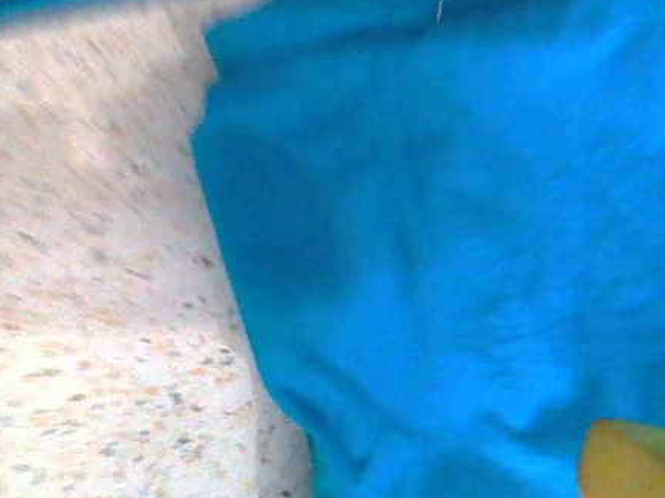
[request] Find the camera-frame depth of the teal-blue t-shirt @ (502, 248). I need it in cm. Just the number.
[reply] 18.4
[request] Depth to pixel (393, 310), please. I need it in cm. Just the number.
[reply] 17.8
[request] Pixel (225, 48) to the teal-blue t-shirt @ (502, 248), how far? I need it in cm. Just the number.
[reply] 11.2
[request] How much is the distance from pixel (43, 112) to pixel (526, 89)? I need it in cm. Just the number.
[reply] 16.9
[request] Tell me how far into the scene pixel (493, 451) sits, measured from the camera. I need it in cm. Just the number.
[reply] 18.4
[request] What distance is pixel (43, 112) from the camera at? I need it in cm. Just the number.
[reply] 21.0
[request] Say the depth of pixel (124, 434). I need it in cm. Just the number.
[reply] 19.0
